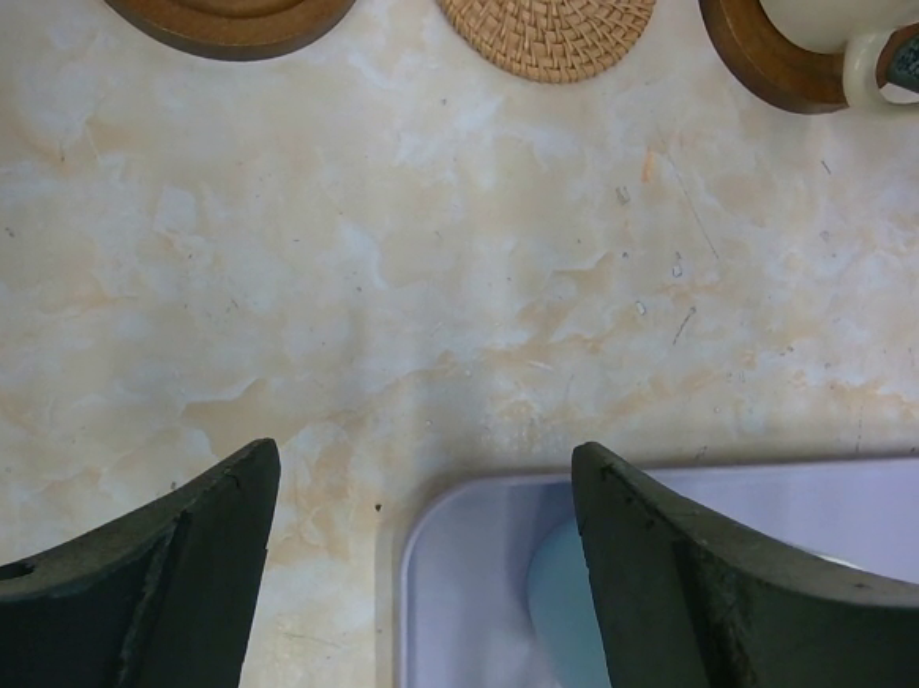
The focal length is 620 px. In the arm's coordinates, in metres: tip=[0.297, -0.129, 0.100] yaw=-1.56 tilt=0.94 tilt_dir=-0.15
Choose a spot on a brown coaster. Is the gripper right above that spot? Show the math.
Brown coaster: pixel (545, 40)
Spot straight below the gripper: (378, 441)
Gap right in the image ~ 0.063 m
Gap up in the image ~ 0.157 m
Image right, in the arm's axes = (cos(yaw), sin(yaw)) = (cos(-1.56), sin(-1.56)) = (0.011, -1.000)
Image up, in the arm's axes = (-sin(yaw), cos(yaw)) = (1.000, 0.011)
Move = gap right * image right + gap up * image up = 0.063 * (0.011, -1.000) + 0.157 * (1.000, 0.011) = (0.158, -0.061) m
New position = tip + move = (0.297, -0.129) + (0.158, -0.061) = (0.455, -0.190) m
Length of the move = sqrt(0.158**2 + (-0.061)**2) = 0.169 m
Lined up (within 0.02 m)? 0.169 >= 0.02, so no
